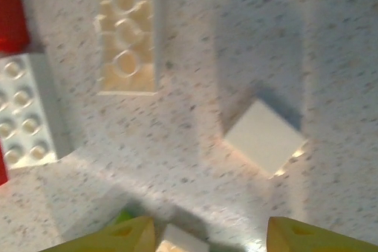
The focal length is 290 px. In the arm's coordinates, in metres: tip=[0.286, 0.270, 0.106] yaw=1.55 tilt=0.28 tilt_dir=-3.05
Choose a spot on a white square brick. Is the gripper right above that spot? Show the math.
White square brick: pixel (265, 137)
Where the gripper would land: (215, 152)
Error right in the picture ~ 0.029 m
Error up in the picture ~ 0.014 m
Picture right, in the arm's axes = (cos(yaw), sin(yaw)) = (cos(1.55), sin(1.55)) = (0.021, 1.000)
Picture up, in the arm's axes = (-sin(yaw), cos(yaw)) = (-1.000, 0.021)
Move = error right * picture right + error up * picture up = 0.029 * (0.021, 1.000) + 0.014 * (-1.000, 0.021) = (-0.013, 0.029) m
Target = tip + move = (0.286, 0.270) + (-0.013, 0.029) = (0.273, 0.299) m
Length of the move = sqrt((-0.013)**2 + 0.029**2) = 0.032 m
Lined up (within 0.02 m)? 0.032 >= 0.02, so no
